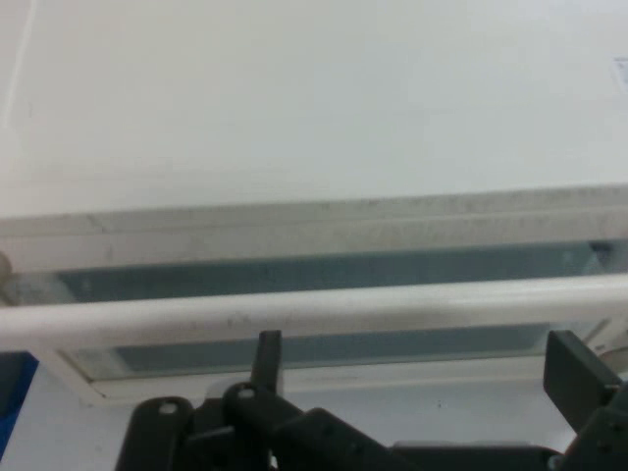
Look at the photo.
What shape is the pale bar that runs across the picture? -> Long, straight and rounded
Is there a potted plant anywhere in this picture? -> No, there is no potted plant in view.
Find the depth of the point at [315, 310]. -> 279mm.
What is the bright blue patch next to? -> It is next to the lower left corner of the white frame, at the left edge of the photo.
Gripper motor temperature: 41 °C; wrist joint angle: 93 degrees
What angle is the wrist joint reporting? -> 93 degrees
